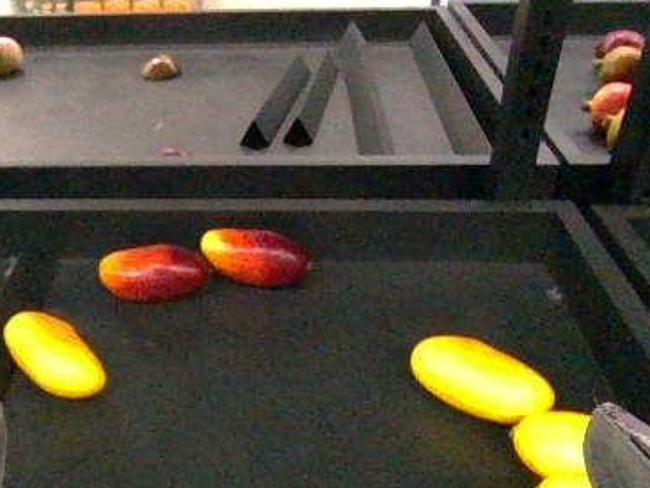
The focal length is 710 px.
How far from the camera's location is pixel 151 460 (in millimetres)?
584

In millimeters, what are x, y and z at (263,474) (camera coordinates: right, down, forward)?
(-51, 192, 581)

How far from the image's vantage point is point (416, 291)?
2.660ft

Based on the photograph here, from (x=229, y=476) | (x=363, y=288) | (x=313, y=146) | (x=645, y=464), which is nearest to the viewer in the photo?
(x=645, y=464)

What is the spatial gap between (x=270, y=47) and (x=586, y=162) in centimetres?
84.1

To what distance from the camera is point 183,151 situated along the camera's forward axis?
3.597ft

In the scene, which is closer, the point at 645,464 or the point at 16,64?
the point at 645,464

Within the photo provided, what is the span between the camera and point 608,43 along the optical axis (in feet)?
4.541

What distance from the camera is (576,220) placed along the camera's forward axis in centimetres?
83.2

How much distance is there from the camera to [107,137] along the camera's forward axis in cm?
113.3

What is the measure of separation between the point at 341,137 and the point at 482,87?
0.770 feet

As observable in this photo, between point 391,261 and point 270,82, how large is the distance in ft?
2.097

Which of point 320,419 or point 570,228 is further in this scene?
point 570,228

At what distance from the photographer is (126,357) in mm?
688

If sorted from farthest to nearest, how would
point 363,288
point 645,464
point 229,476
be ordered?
point 363,288 > point 229,476 > point 645,464

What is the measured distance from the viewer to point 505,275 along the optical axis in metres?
0.848

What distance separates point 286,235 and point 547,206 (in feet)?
0.993

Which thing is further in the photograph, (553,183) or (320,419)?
(553,183)

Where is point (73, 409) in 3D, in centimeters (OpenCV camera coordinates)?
(-23.1, 15.2, 62.5)

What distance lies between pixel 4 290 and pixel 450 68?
95.4 cm

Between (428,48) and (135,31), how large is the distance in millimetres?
638

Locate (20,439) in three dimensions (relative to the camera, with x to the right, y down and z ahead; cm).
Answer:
(-26.9, 17.3, 59.2)

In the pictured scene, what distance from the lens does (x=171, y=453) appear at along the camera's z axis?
0.593 metres
